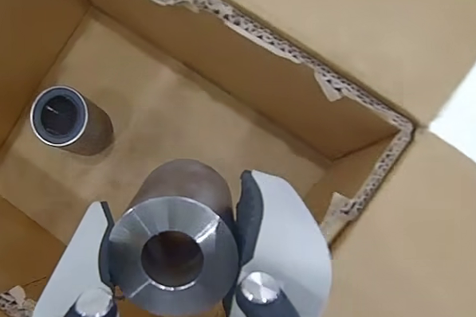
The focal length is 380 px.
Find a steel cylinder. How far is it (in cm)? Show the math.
Pixel: (175, 257)
Endpoints: (109, 247), (233, 231)
Size in the image = sqrt((233 - 109)**2 + (247 - 231)**2) = 125 px
Real size ~ 3.5 cm
Depth = focal length * real size / size in the image = 380 * 3.5 / 125 = 10.6 cm
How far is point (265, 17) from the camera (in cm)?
20.7
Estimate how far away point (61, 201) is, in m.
0.389
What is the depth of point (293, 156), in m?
0.354
